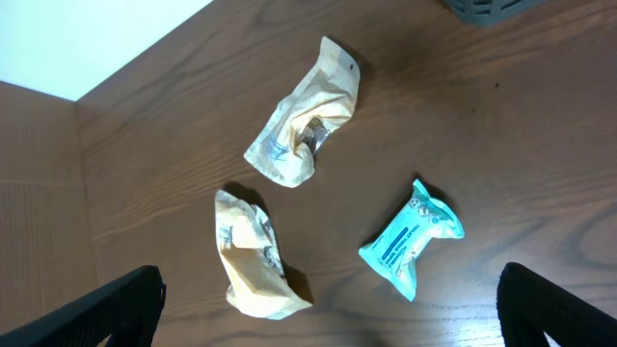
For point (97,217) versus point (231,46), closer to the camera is point (231,46).
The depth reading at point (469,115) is 39 centimetres.
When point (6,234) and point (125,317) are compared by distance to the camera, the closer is point (125,317).
